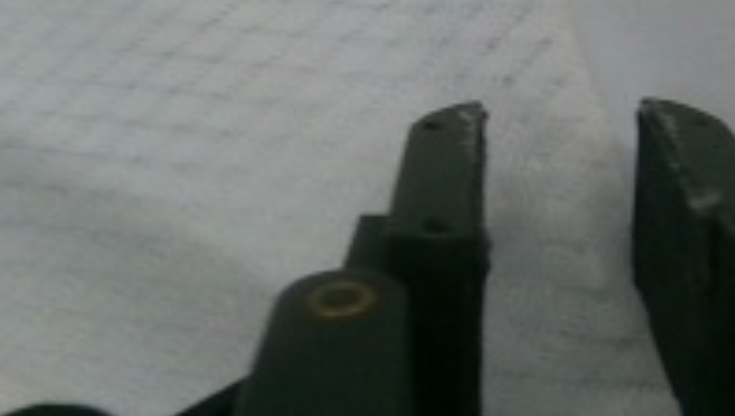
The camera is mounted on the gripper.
**Question:** Find out if the spot at pixel (102, 35) is farther than 0.08 m from the camera
**Answer:** Yes

**Question:** depth from camera for the spot at pixel (339, 273)
Round it.
**Answer:** 0.08 m

**Question:** What is the Euclidean distance between the spot at pixel (618, 176) and the spot at pixel (109, 20)? Round it.
**Answer:** 0.09 m

**Question:** Work out how far the spot at pixel (109, 20) is from the camera's viewpoint. Round it.
**Answer:** 0.14 m

**Question:** the camera and the spot at pixel (165, 213) more than 0.2 m apart?
**Answer:** No

**Question:** Say whether the spot at pixel (618, 176) sits closer to the lens than the spot at pixel (87, 124) does.
**Answer:** Yes

**Question:** What's the z-distance of the spot at pixel (621, 332) from the camera? Round it.
**Answer:** 0.10 m

**Question:** How far is the spot at pixel (339, 273) located from the spot at pixel (87, 124)? Round it.
**Answer:** 0.07 m

